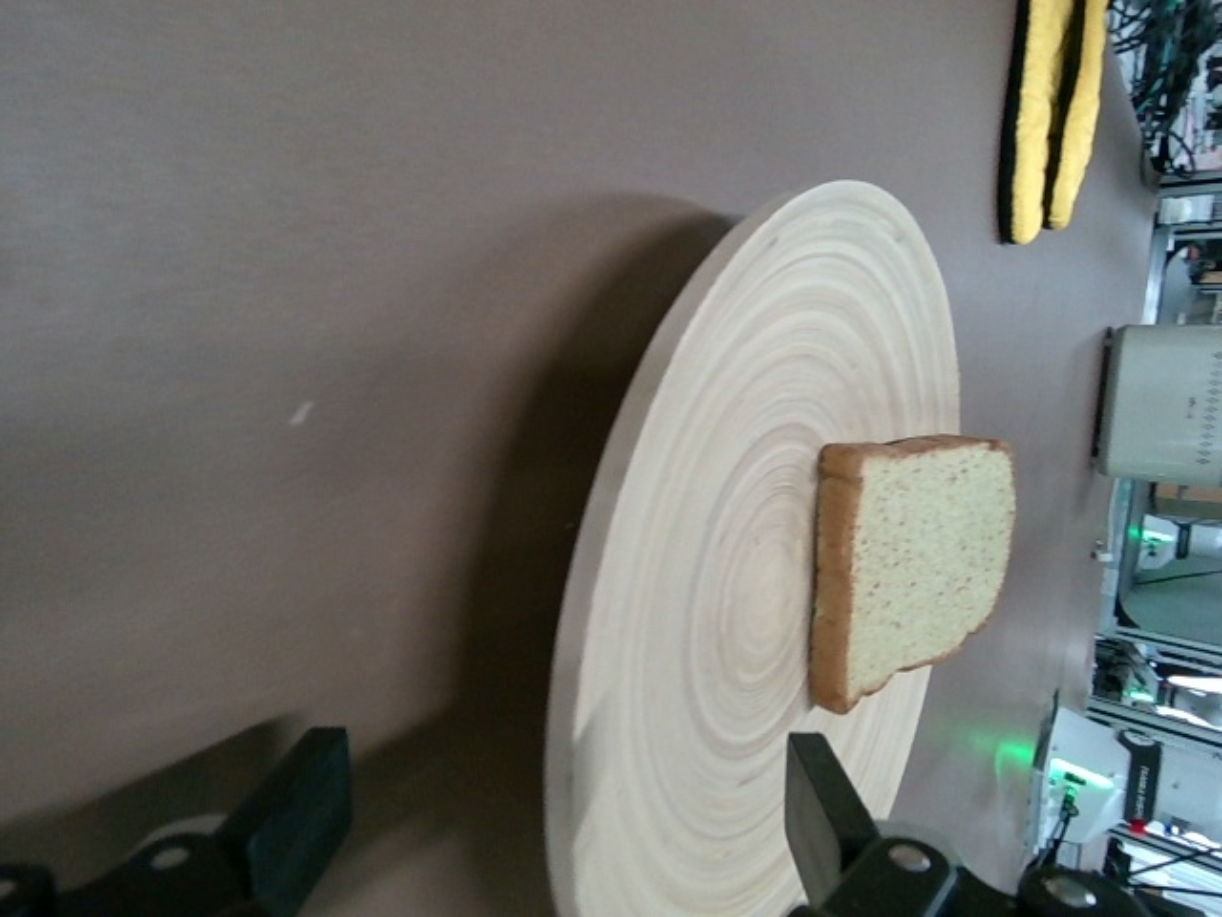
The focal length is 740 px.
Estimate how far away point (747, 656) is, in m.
0.282
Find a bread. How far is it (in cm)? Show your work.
Location: (917, 562)
Endpoints: (906, 671), (919, 438)
Size in pixels = sqrt((919 - 906)**2 + (671 - 438)**2) = 233 px
Real size ~ 10.8 cm
Distance from the camera = focal length * real size / size in pixels = 740 * 10.8 / 233 = 34.3 cm
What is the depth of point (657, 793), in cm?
22.5
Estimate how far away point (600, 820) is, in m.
0.183
